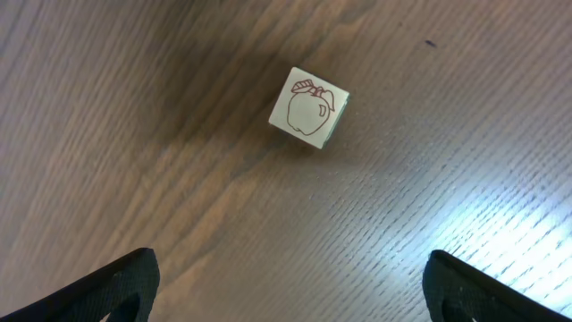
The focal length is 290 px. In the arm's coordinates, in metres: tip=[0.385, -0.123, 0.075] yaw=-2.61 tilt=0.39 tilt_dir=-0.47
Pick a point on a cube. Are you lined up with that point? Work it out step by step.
Cube: at (313, 101)
Spot straight below the gripper: (316, 199)
Gap right in the image ≈ 0.001 m
Gap up in the image ≈ 0.056 m
Image right, in the arm's axes = (cos(yaw), sin(yaw)) = (cos(-2.61), sin(-2.61)) = (-0.862, -0.507)
Image up, in the arm's axes = (-sin(yaw), cos(yaw)) = (0.507, -0.862)
Move = gap right × image right + gap up × image up = 0.001 × (-0.862, -0.507) + 0.056 × (0.507, -0.862) = (0.028, -0.049) m
Target = tip + move = (0.385, -0.123) + (0.028, -0.049) = (0.413, -0.172) m
Distance to move = √(0.028² + (-0.049)²) = 0.056 m
Lined up (within 0.02 m)? 0.056 ≥ 0.02, so no
